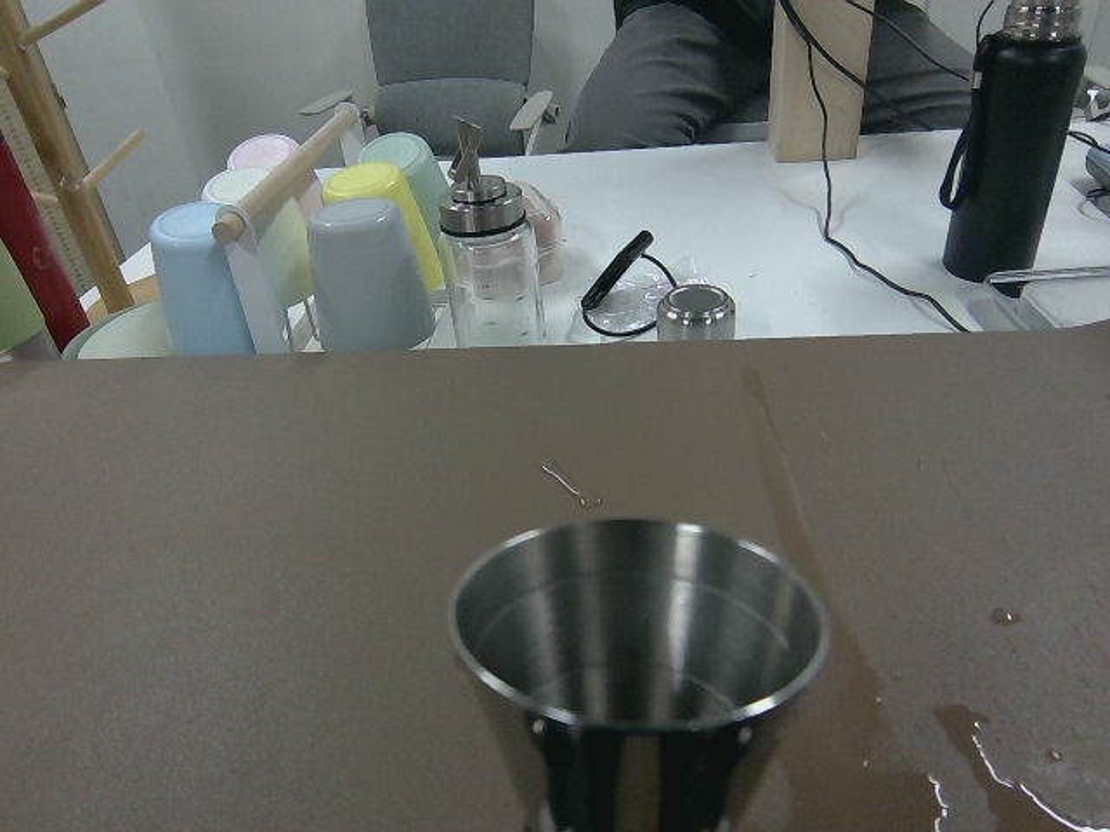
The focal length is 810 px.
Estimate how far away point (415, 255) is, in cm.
50.5
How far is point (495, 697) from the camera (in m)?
0.17
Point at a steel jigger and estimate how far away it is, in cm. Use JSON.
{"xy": [639, 642], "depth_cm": 20.9}
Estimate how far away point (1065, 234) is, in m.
0.74
